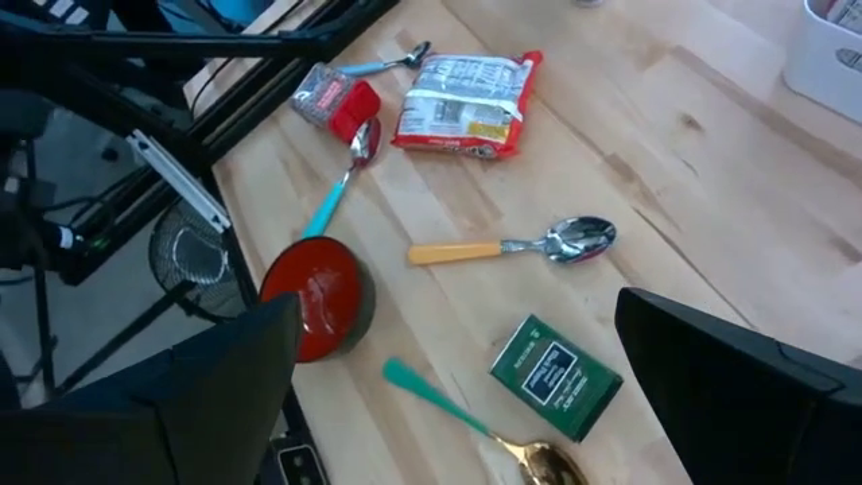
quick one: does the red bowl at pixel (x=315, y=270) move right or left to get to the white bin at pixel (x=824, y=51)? right
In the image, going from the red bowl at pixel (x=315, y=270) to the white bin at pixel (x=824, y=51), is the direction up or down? up
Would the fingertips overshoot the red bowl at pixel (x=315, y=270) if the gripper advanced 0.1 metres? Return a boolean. false
